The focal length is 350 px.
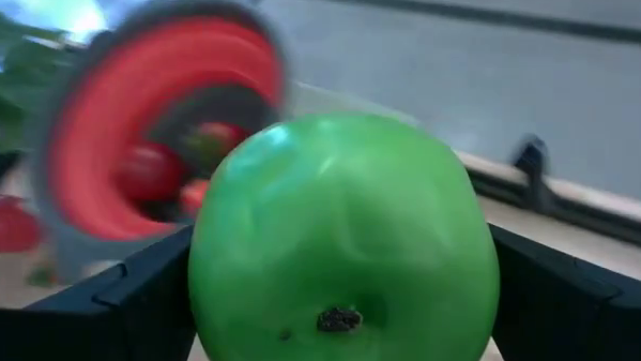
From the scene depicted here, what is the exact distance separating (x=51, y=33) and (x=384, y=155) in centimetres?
48.1

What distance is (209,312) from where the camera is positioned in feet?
0.238

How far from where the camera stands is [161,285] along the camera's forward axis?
2.79 inches

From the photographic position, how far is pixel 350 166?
71 mm

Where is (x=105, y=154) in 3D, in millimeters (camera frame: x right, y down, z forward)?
(-176, -21, 279)

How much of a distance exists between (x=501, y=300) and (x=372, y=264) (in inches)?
1.50

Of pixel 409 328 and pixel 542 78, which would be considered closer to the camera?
pixel 409 328

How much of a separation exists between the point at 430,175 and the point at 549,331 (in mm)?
39

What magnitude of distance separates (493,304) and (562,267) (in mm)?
16

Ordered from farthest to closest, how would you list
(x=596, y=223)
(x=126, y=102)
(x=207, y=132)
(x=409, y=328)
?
(x=596, y=223)
(x=126, y=102)
(x=207, y=132)
(x=409, y=328)

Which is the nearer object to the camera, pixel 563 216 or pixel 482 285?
pixel 482 285

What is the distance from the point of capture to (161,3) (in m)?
0.272

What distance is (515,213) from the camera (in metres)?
0.358

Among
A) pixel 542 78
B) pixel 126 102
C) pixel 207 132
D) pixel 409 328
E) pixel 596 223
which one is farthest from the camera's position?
pixel 542 78

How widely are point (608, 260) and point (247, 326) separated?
38.0 centimetres

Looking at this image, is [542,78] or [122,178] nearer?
[122,178]

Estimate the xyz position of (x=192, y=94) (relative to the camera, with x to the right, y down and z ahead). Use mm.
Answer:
(-119, -80, 319)

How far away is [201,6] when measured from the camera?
265mm

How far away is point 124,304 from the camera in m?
0.059

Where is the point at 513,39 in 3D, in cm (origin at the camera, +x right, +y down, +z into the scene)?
(61.6, -45.3, 111.6)

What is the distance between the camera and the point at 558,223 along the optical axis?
1.131ft

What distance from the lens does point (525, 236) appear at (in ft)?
1.143

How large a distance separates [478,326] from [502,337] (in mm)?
18
